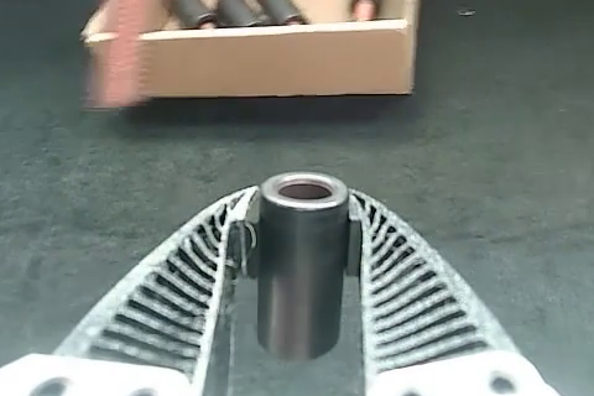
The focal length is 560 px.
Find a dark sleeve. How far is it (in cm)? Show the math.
Location: (302, 262)
Opposite edges: (297, 360), (306, 173)
Span in the image = √((306 - 297)² + (360 - 173)²) = 187 px
Physical span ≈ 4.0 cm
Distance from the camera = focal length · physical span / span in the image = 560 · 4.0 / 187 = 12.0 cm
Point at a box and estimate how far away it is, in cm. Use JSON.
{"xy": [281, 57], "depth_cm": 26.2}
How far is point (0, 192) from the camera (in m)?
0.296
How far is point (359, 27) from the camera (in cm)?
24.4
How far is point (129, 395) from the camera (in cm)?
7.2
